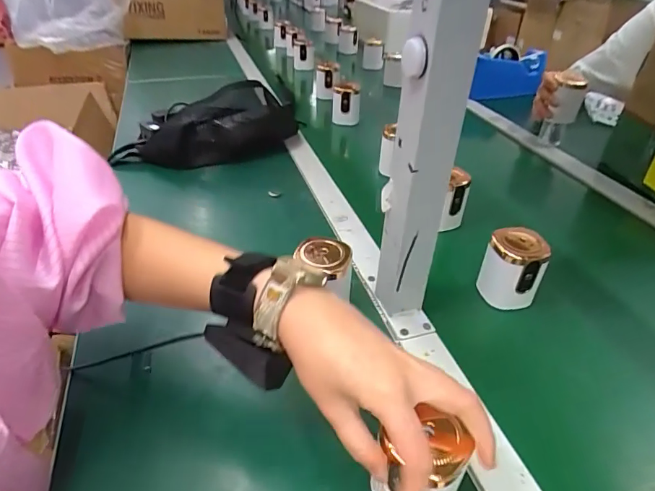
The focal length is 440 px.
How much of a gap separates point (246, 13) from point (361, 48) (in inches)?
24.15

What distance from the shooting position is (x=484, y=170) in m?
1.208

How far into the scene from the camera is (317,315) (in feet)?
0.877

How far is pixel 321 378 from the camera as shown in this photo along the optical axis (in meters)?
0.259

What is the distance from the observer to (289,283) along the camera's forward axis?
275mm

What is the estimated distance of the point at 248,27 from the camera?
6.118 ft

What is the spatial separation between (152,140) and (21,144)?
431 millimetres

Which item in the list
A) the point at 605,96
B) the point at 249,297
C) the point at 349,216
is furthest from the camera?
the point at 605,96

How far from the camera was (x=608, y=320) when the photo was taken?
456 mm

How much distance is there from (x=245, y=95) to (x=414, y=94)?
517mm

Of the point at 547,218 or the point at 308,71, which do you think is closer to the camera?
the point at 547,218

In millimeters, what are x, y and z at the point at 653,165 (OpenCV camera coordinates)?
(496, -121, 661)

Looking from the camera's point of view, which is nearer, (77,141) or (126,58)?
(77,141)

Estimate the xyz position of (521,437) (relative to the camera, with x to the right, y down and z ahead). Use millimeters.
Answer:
(211, 209, 474)

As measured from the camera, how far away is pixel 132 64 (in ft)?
4.085

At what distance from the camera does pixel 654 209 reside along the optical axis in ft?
2.188

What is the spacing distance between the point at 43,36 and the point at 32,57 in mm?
73

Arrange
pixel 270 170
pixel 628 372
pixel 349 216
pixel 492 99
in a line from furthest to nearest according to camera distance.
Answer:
pixel 492 99 > pixel 270 170 > pixel 349 216 > pixel 628 372

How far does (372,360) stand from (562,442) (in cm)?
33.1

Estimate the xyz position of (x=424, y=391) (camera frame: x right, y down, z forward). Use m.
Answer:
(0.058, 0.087, 0.258)

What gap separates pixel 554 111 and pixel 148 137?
73.9 centimetres

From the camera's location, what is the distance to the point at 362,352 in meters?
0.259

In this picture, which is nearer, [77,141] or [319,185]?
[77,141]
